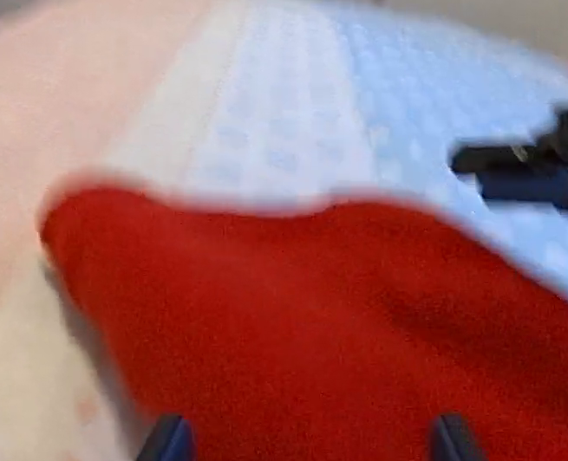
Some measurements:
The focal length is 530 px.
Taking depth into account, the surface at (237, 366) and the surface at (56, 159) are 0.286 metres apart.
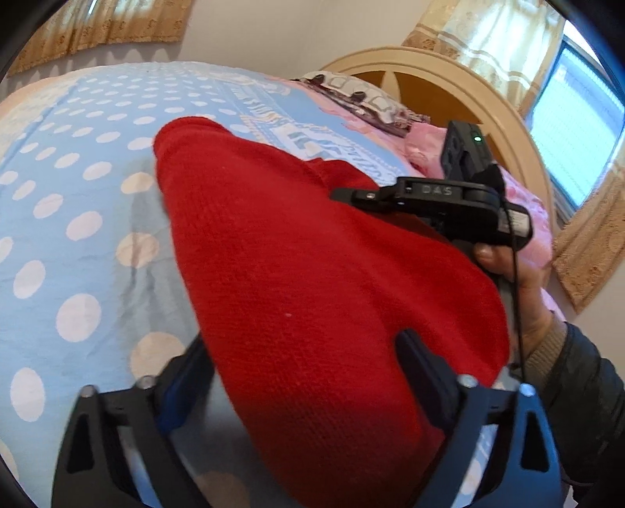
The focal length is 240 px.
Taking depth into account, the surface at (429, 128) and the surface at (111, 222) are 0.692 metres apart.
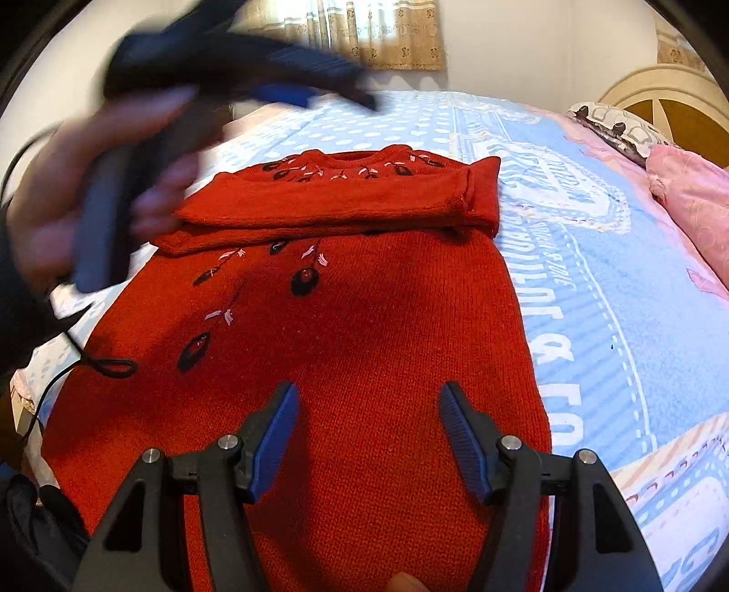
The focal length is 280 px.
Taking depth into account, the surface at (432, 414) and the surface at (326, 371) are 0.055 metres apart.
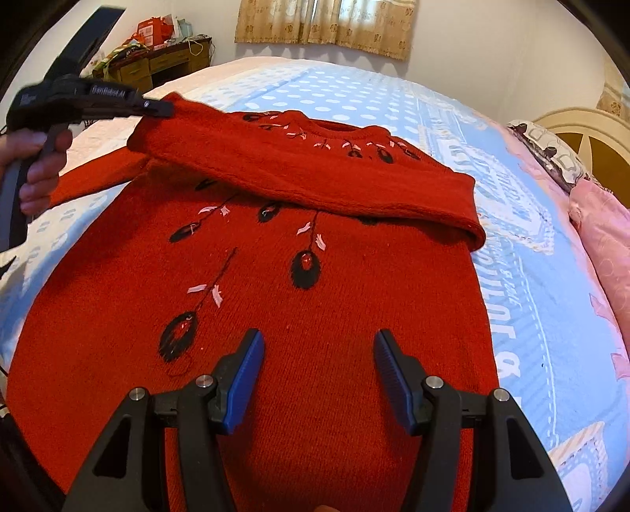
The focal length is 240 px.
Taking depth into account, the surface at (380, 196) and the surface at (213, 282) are 0.153 metres apart.
